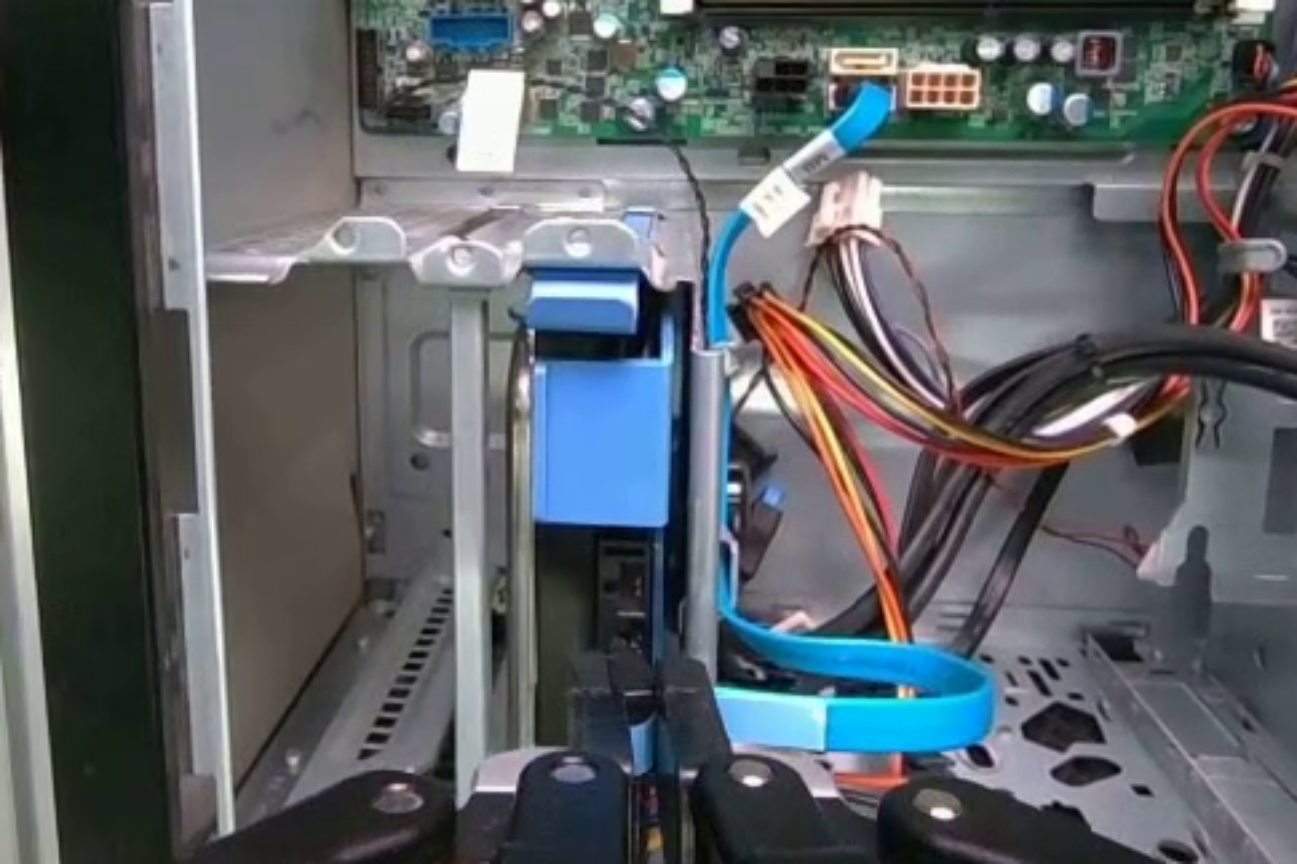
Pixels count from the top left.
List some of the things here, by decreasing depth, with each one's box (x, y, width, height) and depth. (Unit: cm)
- metal bracket: [449, 289, 46, 505], 16.6 cm
- blue flat cable: [706, 86, 289, 666], 16.5 cm
- metal bracket: [206, 206, 479, 86], 16.0 cm

